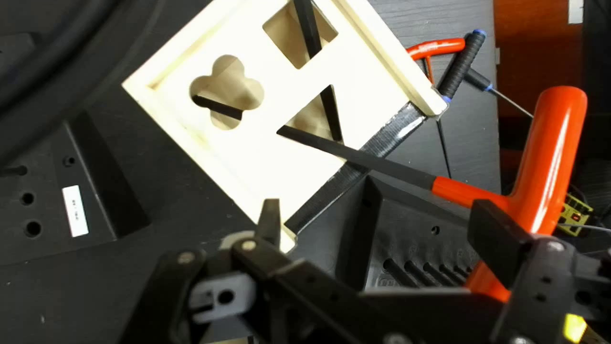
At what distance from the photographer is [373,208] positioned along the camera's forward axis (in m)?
0.337

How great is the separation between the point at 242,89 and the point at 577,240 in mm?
1477

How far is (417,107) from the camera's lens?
0.223m

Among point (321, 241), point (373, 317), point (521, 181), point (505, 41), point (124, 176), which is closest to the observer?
point (373, 317)

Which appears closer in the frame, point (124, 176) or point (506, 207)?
point (506, 207)

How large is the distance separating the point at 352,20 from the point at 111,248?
0.306 metres

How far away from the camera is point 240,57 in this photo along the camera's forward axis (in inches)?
8.20

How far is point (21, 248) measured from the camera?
0.289 m

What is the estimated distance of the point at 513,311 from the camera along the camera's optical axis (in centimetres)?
7.8

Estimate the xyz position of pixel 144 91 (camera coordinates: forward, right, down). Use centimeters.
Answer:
(19.6, -9.1, -4.5)

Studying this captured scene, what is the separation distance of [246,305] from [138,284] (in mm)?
291

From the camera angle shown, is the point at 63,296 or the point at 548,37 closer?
the point at 63,296

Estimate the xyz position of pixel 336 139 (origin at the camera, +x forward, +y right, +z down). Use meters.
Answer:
(0.226, 0.018, -0.021)

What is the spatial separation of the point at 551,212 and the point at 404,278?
0.178 meters

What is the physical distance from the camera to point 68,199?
0.962ft

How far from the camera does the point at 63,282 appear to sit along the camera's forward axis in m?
0.343

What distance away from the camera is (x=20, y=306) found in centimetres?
34.1

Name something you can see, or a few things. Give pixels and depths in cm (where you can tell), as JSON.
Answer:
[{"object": "dark cable", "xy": [55, 49]}, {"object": "orange T-handle", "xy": [549, 157], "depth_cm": 15.3}, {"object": "wooden shape-sorting box", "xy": [281, 91], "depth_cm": 21.5}]
